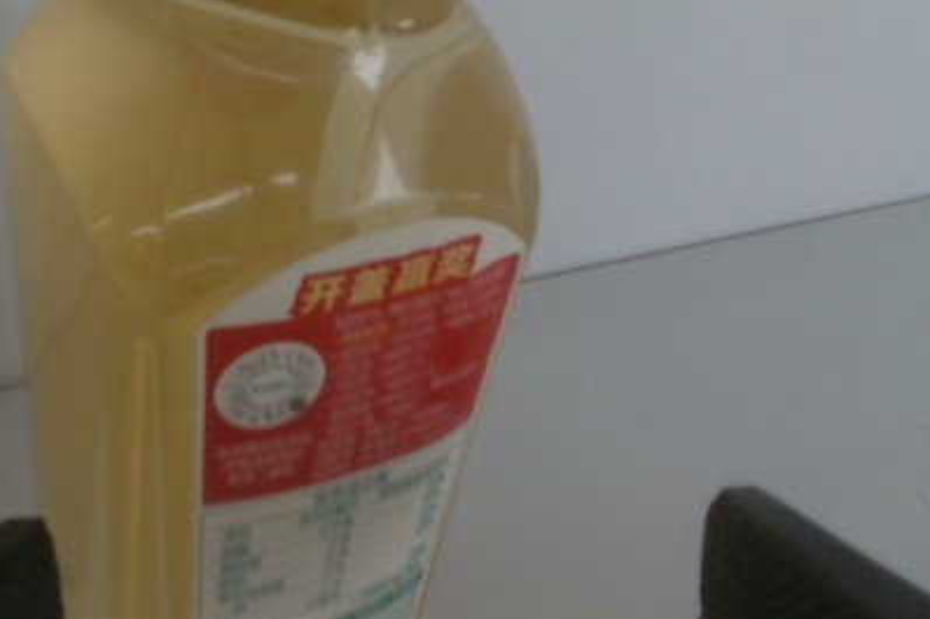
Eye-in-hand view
The lateral correction needed for the bottle seen at column 288, row 286 is to the left.
The bottle seen at column 288, row 286 lies at roughly 4.4 inches from the camera.
